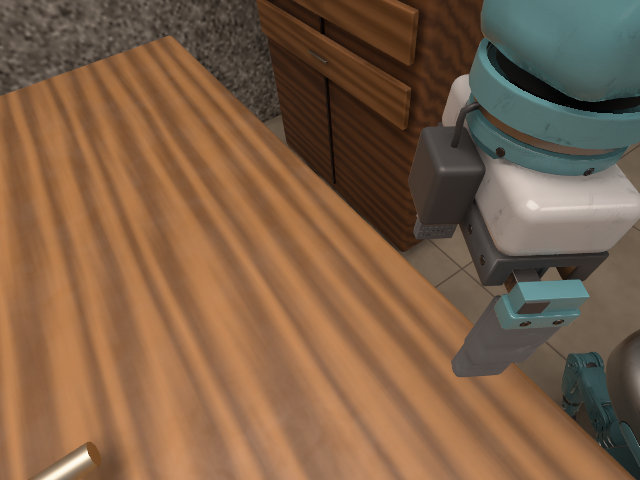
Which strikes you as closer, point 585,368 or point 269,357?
point 269,357

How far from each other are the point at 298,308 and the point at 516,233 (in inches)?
15.76

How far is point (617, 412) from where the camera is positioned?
1.917ft

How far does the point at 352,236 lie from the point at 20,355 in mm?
463

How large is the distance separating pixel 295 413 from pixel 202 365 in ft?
0.423

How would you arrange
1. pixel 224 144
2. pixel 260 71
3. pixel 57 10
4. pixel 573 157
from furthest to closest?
pixel 260 71 → pixel 57 10 → pixel 224 144 → pixel 573 157

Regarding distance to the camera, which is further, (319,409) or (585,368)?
(585,368)

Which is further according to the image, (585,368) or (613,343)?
(613,343)

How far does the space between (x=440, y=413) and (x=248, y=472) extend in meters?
0.209

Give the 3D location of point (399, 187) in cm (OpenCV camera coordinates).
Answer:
(25.0, -16.5, 128.5)

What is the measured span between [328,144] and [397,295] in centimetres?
112.6

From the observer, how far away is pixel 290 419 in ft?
1.462

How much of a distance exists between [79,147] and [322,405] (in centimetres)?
68.2

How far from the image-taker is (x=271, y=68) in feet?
6.330

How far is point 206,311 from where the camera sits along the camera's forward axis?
1.768 feet

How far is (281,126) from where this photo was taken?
6.761 feet

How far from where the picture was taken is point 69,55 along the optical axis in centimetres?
144.2

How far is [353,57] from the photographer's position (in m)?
1.112

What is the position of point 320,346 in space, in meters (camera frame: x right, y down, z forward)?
(0.001, 0.129, 0.495)

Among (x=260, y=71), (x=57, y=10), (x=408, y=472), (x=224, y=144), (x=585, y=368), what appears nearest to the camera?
(x=408, y=472)

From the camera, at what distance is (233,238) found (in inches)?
24.16

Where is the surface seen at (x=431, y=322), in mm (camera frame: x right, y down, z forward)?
(137, 102, 502)

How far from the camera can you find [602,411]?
904 millimetres
